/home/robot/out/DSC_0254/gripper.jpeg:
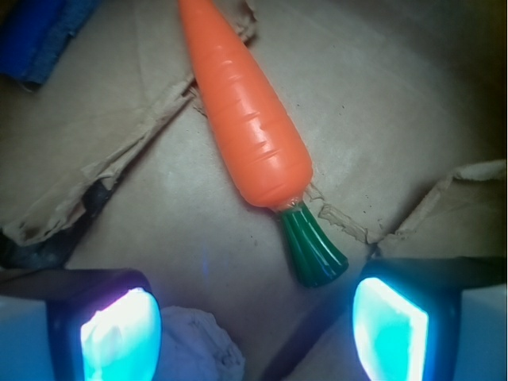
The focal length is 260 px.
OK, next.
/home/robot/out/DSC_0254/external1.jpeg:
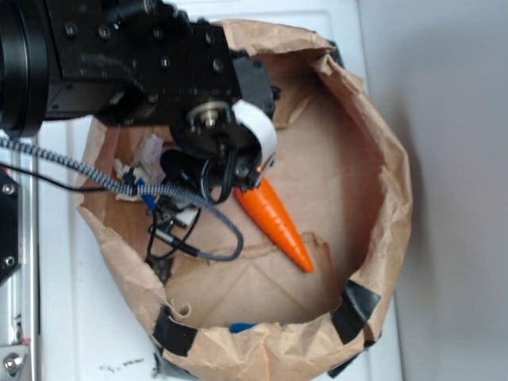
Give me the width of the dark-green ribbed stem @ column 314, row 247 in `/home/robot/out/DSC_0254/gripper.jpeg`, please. It measures about 16 mm.
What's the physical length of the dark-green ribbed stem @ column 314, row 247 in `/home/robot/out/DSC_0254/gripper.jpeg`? That's around 30 mm.
